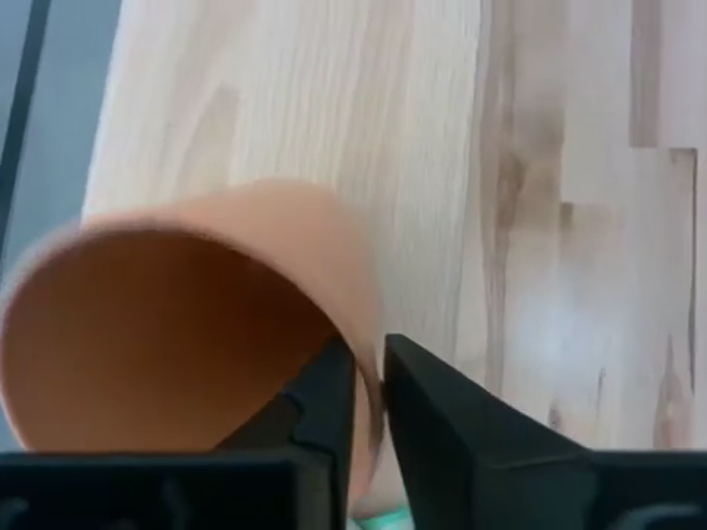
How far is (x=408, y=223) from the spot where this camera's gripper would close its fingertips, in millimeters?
120

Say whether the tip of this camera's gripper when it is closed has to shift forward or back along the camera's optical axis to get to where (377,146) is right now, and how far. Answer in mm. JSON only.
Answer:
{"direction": "forward", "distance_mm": 120}

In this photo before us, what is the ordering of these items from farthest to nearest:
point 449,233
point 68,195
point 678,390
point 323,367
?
point 68,195 → point 678,390 → point 449,233 → point 323,367

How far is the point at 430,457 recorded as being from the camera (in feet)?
0.233

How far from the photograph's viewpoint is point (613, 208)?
0.350 metres

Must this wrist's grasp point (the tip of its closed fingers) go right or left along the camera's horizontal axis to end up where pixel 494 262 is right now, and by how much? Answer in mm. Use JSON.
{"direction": "right", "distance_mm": 99}

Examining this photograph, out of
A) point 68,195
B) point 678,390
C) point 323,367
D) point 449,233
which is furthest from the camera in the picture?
point 68,195

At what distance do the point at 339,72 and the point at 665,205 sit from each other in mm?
254

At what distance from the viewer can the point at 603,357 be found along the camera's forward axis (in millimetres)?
335

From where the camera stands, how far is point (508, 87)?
37.6cm

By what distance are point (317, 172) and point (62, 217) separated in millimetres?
1504

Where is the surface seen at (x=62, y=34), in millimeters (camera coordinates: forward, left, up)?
(1533, 974, 772)

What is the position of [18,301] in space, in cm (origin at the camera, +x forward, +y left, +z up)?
(9.3, 6.9, -0.7)

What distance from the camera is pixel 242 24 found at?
0.251 m

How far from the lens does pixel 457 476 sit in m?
0.062

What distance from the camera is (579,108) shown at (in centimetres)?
36.5

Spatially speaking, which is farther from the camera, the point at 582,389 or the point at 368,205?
the point at 582,389

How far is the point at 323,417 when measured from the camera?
2.60 inches

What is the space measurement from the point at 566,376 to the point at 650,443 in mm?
65

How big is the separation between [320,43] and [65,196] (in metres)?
1.499

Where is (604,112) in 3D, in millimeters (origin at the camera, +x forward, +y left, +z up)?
(362, -184, 112)

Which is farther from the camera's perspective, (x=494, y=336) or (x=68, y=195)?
(x=68, y=195)

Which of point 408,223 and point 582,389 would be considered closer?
point 408,223

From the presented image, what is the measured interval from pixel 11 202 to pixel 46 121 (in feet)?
0.951

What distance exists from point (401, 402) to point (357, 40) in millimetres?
206

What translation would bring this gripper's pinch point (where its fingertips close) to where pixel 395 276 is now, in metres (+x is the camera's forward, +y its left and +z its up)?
(0.108, -0.015, 0.015)

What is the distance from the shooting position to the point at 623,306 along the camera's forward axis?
1.110 feet
